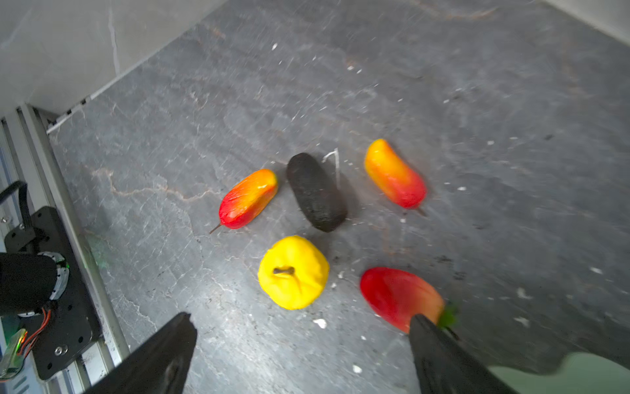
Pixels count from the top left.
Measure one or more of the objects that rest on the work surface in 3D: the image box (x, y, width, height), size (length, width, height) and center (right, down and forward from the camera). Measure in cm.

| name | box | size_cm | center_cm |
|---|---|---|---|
| red mango | [365, 139, 62, 70] | [7.5, 3.5, 3.7] | [8.5, -1.8, 25.0] |

